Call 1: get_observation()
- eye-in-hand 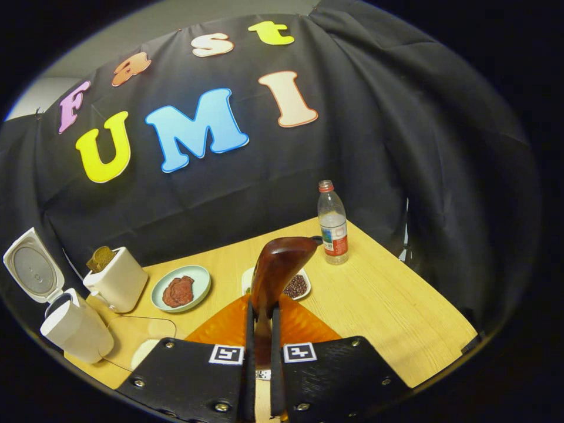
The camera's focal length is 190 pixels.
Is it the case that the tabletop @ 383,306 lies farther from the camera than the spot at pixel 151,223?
No.
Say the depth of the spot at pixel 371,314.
277 mm.
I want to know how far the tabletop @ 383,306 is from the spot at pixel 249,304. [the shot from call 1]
307 mm.
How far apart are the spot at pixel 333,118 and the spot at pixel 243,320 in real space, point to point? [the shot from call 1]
814 mm.
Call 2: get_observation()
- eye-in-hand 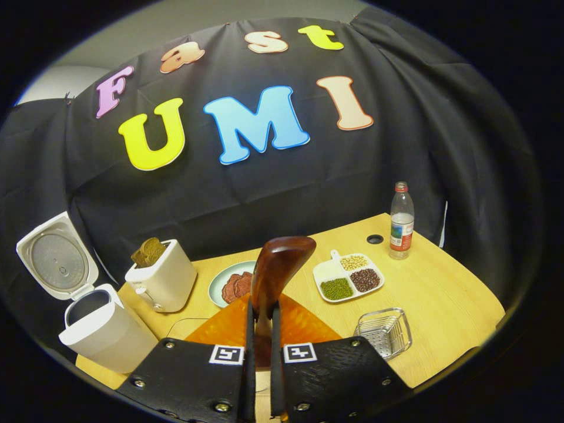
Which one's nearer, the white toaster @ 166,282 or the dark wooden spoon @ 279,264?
The dark wooden spoon.
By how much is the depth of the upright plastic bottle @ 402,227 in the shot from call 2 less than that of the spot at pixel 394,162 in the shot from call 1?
241 mm.
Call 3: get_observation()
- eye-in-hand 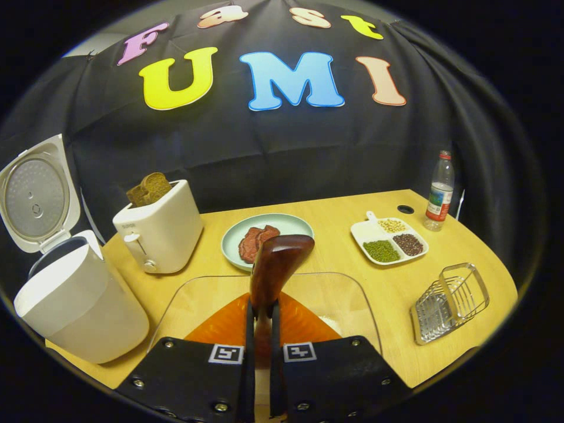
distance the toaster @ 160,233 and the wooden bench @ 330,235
364 mm.
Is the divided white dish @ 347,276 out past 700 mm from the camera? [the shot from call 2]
No.
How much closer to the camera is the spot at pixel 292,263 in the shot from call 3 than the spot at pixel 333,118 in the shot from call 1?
585 mm.
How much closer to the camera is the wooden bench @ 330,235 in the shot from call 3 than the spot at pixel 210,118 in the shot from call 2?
183 mm.
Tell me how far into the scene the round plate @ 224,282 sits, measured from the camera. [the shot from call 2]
504 mm.
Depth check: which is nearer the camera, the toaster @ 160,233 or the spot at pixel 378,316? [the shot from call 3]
The spot at pixel 378,316.
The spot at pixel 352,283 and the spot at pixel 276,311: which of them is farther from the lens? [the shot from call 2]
The spot at pixel 352,283.
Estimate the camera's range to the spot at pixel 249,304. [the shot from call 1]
113 mm.
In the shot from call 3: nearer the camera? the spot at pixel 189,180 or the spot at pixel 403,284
The spot at pixel 403,284.
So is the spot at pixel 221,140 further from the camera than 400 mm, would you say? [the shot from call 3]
Yes.
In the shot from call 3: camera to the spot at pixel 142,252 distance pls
291 mm.
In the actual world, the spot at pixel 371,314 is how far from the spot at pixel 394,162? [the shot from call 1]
622 mm.
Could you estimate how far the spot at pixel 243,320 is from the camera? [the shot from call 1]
94 mm.
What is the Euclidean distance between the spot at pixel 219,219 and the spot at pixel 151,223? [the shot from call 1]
305 mm.
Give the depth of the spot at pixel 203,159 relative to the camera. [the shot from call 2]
657 mm.
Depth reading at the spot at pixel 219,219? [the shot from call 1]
728 mm.
